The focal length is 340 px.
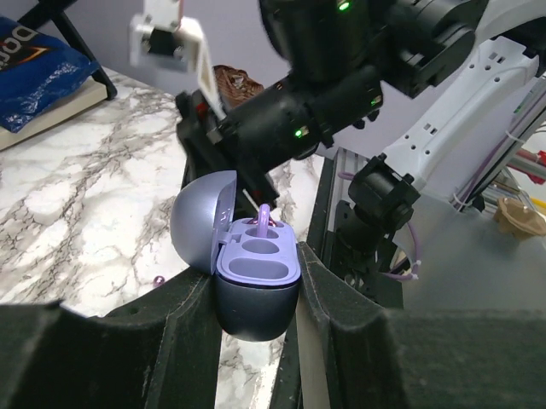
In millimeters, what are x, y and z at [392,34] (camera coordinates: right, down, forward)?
(79, -118, 224)

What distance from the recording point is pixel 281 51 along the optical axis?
0.209 meters

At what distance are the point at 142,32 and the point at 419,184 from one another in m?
0.358

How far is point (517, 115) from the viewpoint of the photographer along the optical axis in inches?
24.93

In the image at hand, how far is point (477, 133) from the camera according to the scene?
0.669 metres

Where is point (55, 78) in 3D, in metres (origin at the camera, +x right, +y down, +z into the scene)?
(-0.324, -0.192, 0.488)

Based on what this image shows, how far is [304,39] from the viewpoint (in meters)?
0.188

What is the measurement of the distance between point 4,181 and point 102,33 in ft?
1.525

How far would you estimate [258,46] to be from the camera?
670mm

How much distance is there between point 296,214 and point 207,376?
0.464m

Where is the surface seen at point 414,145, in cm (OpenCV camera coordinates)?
(17.9, -8.2, 42.9)

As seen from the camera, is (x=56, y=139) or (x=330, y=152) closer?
(x=56, y=139)

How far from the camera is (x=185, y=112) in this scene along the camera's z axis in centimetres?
24.6

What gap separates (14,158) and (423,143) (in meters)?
0.541

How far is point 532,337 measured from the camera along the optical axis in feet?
0.103

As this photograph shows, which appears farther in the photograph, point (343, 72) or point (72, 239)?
point (72, 239)

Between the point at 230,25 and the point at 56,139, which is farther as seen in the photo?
the point at 230,25

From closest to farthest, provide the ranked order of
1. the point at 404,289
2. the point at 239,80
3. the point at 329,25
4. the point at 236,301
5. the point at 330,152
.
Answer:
the point at 236,301
the point at 329,25
the point at 404,289
the point at 239,80
the point at 330,152

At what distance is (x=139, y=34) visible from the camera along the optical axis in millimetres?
190

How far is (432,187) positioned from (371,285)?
15.47 inches

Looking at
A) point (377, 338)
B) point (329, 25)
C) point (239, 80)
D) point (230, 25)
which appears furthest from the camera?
point (230, 25)

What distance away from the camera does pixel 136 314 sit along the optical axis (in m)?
0.069

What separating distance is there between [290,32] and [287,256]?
0.137m
